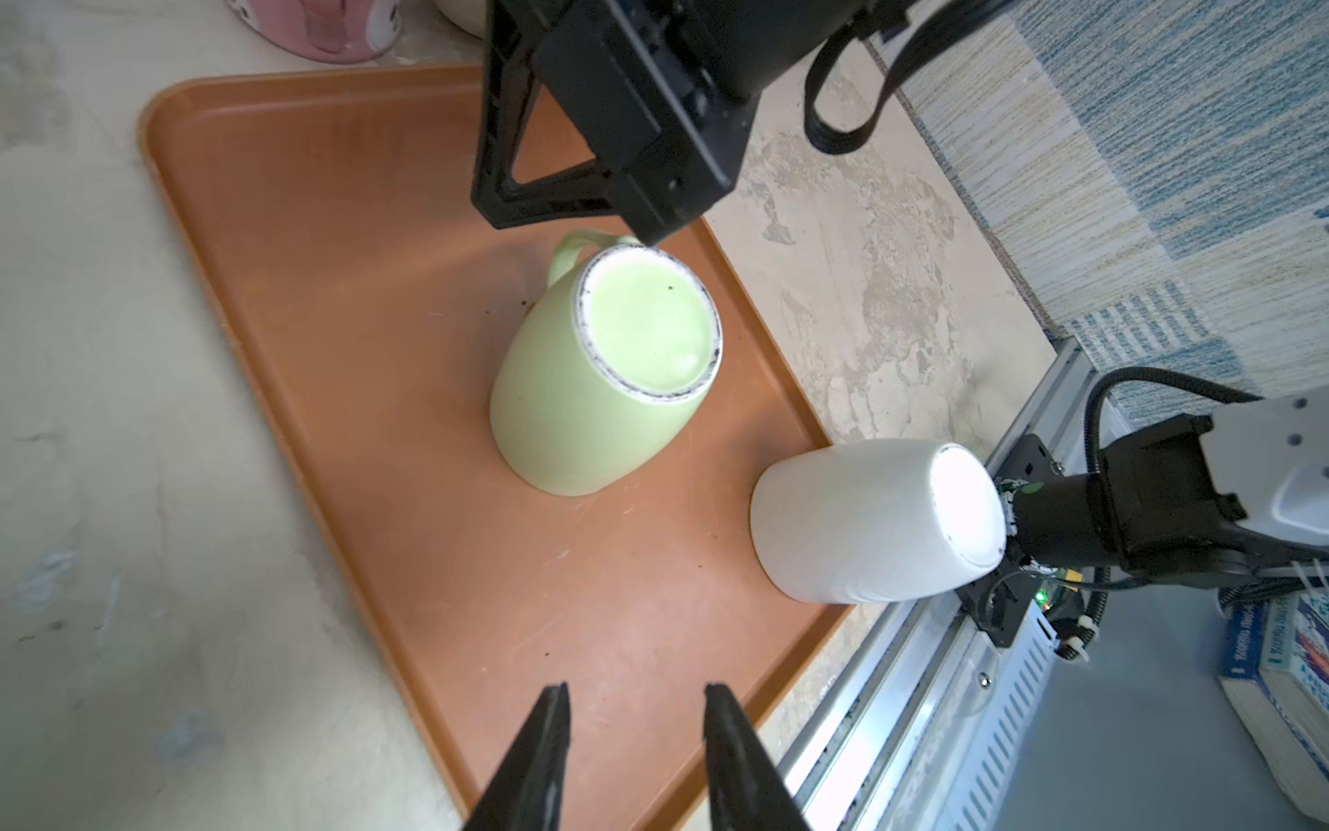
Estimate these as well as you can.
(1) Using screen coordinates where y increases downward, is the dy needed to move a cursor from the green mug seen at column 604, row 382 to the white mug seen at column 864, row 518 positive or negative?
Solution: Positive.
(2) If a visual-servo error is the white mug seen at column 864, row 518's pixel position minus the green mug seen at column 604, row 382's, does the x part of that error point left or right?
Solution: Right.
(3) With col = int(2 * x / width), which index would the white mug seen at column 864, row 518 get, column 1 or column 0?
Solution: Column 1.
